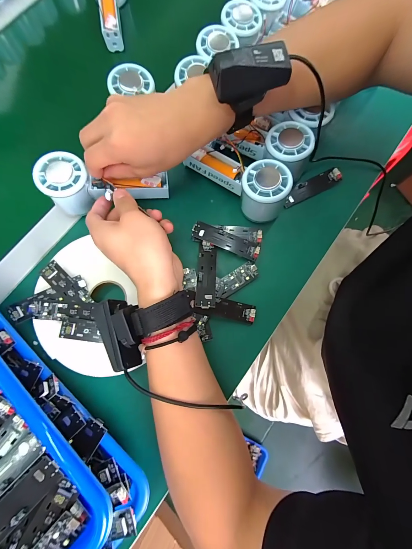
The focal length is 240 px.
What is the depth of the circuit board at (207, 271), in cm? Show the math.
Edges: (208, 243), (204, 310)
Physical size ≈ 8.4 cm
Size in the image = √((208 - 204)² + (310 - 243)²) = 67 px
Distance from the camera = focal length × physical size / size in the image = 240 × 8.4 / 67 = 30.1 cm
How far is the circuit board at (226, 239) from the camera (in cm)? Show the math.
Edges: (191, 232), (260, 246)
Physical size ≈ 9.3 cm
Size in the image = √((260 - 191)² + (246 - 232)²) = 70 px
Distance from the camera = focal length × physical size / size in the image = 240 × 9.3 / 70 = 31.9 cm
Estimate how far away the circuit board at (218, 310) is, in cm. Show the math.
Edges: (190, 299), (256, 314)
Physical size ≈ 8.1 cm
Size in the image = √((256 - 190)² + (314 - 299)²) = 68 px
Distance from the camera = focal length × physical size / size in the image = 240 × 8.1 / 68 = 28.6 cm
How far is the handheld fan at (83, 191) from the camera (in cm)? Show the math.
Edges: (32, 168), (168, 198)
Physical size ≈ 17.8 cm
Size in the image = √((168 - 32)² + (198 - 168)²) = 139 px
Distance from the camera = focal length × physical size / size in the image = 240 × 17.8 / 139 = 30.7 cm
